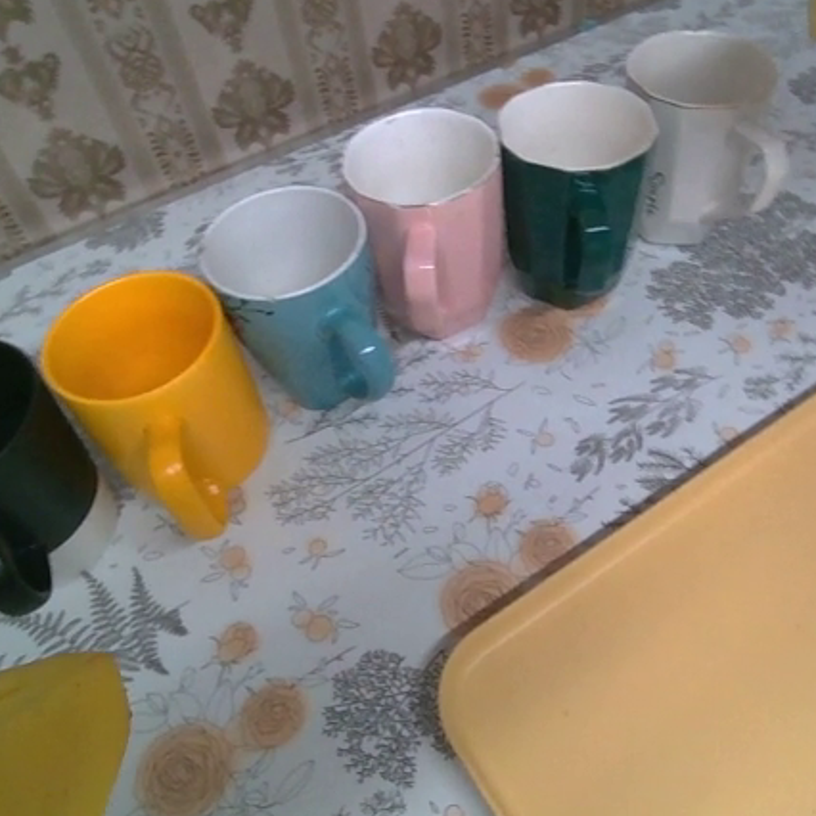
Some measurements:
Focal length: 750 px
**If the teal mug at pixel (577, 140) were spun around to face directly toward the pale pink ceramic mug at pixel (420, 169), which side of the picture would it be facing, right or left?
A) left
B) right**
A

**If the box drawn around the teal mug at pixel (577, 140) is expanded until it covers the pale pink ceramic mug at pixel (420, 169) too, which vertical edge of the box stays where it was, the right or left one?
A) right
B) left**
A

